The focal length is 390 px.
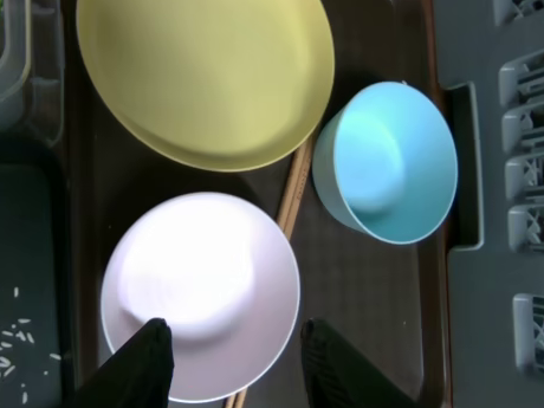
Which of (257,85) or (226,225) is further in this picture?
(257,85)

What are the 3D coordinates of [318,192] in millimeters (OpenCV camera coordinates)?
(36, -9, 306)

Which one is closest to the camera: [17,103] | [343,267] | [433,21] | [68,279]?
[17,103]

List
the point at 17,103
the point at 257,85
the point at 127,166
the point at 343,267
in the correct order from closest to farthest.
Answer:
the point at 17,103
the point at 127,166
the point at 257,85
the point at 343,267

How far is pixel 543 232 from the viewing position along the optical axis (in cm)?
31.3

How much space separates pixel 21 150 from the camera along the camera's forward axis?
19.8cm

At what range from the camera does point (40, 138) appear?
0.721 feet

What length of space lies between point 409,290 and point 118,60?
0.299 metres

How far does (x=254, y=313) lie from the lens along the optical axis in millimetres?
261

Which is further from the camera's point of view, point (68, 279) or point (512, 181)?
point (512, 181)

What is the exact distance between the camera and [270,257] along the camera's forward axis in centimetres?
25.5

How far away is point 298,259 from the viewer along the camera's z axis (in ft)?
0.990

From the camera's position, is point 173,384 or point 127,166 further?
point 127,166

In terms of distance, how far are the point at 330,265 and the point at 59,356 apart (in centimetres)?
20.3

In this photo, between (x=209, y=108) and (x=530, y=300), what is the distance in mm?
291

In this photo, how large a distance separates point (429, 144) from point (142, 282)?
9.75 inches

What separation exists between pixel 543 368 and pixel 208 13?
0.368 metres

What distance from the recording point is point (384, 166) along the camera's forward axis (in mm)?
342

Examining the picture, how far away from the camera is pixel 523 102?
0.328 m

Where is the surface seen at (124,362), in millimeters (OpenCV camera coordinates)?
(-27, 29, 67)

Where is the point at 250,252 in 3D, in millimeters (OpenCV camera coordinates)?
(-16, 33, 263)

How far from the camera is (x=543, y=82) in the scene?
1.027 feet

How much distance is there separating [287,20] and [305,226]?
0.161m
